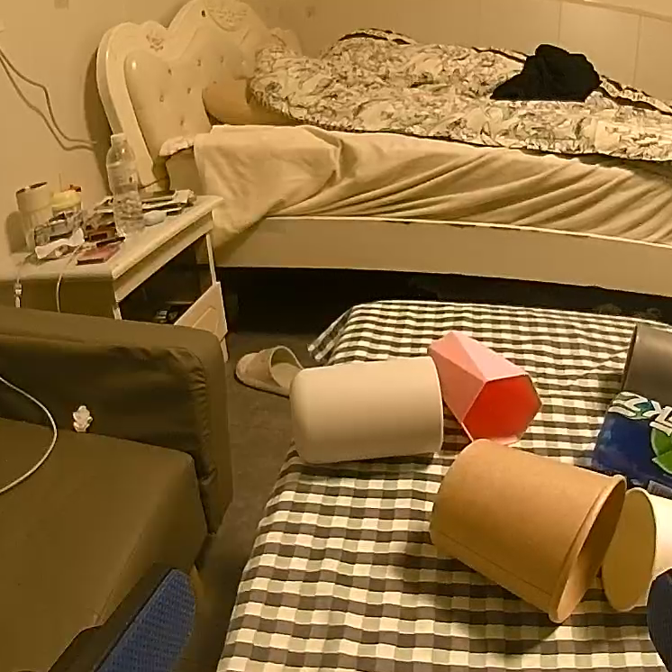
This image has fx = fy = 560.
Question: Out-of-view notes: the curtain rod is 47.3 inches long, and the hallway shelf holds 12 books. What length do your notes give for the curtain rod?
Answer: 47.3 inches

Question: If I drew a straight line from the brown paper cup at (526, 531) to the bed at (513, 176), how long would it be in centimeters? Roughly is fine. Don't use digits.
Answer: One hundred fifteen centimetres.

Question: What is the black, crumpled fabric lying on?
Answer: It is lying on the patterned cover on the bed.

Question: Would the pink faceted cup at (485, 387) make it through a 14 centimetres-wide passage?
Answer: Yes.

Question: What is the longest measurement of the pink faceted cup at (485, 387) in centimeters? Roughly is fine. Don't use digits.
Answer: Ten centimetres.

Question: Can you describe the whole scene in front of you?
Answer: This is a bedroom in warm light, with several cups lying on their sides on a checkered cloth in the foreground. Behind them is a bed with a patterned cover, and a cluttered nightstand stands beside it. A dark sofa or armchair is on the left.

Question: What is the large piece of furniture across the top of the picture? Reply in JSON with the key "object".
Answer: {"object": "bed"}

